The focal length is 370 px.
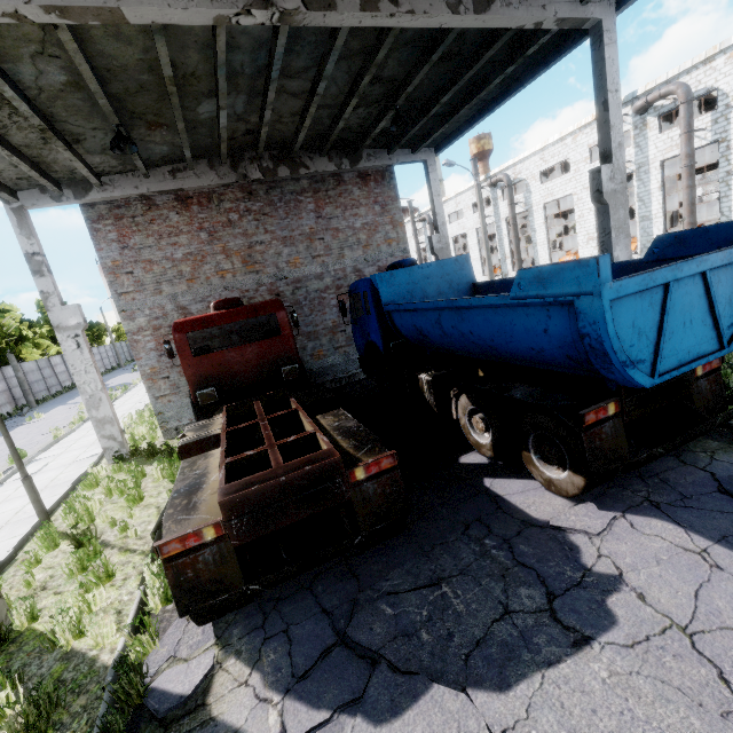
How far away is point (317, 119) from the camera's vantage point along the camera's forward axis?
10.6 metres

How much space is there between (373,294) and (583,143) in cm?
2679

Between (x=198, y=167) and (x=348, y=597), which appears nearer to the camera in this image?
(x=348, y=597)

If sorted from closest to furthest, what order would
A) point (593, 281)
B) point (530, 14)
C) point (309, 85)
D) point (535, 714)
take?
1. point (535, 714)
2. point (593, 281)
3. point (530, 14)
4. point (309, 85)

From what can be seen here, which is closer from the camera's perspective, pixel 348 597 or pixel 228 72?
pixel 348 597

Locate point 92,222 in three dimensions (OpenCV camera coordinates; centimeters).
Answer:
(-833, -436, 1112)

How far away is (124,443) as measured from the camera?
11477 millimetres

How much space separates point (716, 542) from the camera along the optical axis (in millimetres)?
4004

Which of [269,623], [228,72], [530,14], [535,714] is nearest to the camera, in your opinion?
[535,714]

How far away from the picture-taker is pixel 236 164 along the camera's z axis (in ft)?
38.1

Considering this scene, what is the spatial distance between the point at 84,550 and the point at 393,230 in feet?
43.5

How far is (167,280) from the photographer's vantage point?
12008 millimetres

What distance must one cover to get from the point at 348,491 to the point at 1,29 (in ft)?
26.9

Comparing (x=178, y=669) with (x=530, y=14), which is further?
(x=530, y=14)

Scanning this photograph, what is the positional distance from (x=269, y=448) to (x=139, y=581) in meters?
3.03

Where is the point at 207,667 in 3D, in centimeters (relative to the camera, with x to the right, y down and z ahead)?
(-166, 314, 383)

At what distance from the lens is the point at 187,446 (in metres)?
6.80

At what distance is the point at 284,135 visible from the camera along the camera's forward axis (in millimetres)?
11227

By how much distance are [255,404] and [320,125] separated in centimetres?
869

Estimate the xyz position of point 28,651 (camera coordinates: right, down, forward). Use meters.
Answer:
(-4.33, 3.64, 4.68)

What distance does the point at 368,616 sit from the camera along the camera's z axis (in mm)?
3938

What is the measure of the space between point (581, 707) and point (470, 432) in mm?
4440

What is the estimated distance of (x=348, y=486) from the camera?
4.49 meters
